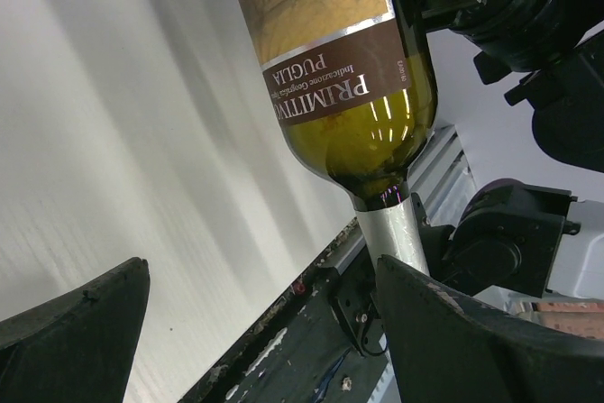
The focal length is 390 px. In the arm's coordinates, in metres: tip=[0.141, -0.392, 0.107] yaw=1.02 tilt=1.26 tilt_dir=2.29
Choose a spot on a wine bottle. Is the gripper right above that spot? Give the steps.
Wine bottle: at (341, 49)
Where the gripper would land: (143, 284)
Error right in the picture ~ 0.009 m
Error up in the picture ~ 0.082 m
Picture right, in the arm's axes = (cos(yaw), sin(yaw)) = (cos(1.02), sin(1.02)) = (0.523, 0.852)
Picture up, in the arm's axes = (-sin(yaw), cos(yaw)) = (-0.852, 0.523)
Move = error right * picture right + error up * picture up = 0.009 * (0.523, 0.852) + 0.082 * (-0.852, 0.523) = (-0.065, 0.051) m
New position = tip + move = (0.141, -0.392) + (-0.065, 0.051) = (0.076, -0.341) m
Length of the move = sqrt((-0.065)**2 + 0.051**2) = 0.083 m
Lined up (within 0.02 m)? 0.083 >= 0.02, so no
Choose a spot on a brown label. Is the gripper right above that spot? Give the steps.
Brown label: at (349, 71)
Where the gripper would land: (143, 284)
Error right in the picture ~ 0.014 m
Error up in the picture ~ 0.074 m
Picture right, in the arm's axes = (cos(yaw), sin(yaw)) = (cos(1.02), sin(1.02)) = (0.523, 0.852)
Picture up, in the arm's axes = (-sin(yaw), cos(yaw)) = (-0.852, 0.523)
Move = error right * picture right + error up * picture up = 0.014 * (0.523, 0.852) + 0.074 * (-0.852, 0.523) = (-0.056, 0.051) m
New position = tip + move = (0.141, -0.392) + (-0.056, 0.051) = (0.085, -0.341) m
Length of the move = sqrt((-0.056)**2 + 0.051**2) = 0.076 m
Lined up (within 0.02 m)? 0.076 >= 0.02, so no
